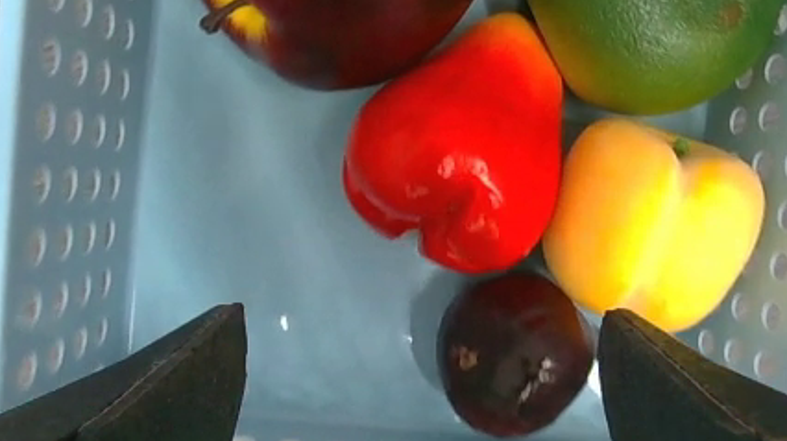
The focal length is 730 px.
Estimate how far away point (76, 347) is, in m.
0.190
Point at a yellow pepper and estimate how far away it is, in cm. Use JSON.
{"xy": [656, 214], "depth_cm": 19.8}
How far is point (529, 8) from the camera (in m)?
0.236
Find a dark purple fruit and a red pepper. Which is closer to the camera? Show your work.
Dark purple fruit: at (510, 353), depth ≈ 21.2 cm
Red pepper: at (459, 146), depth ≈ 18.8 cm
Depths: 18.8 < 21.2
Closer: red pepper
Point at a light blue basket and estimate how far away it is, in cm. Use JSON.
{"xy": [71, 157], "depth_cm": 17.5}
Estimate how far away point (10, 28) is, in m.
0.148
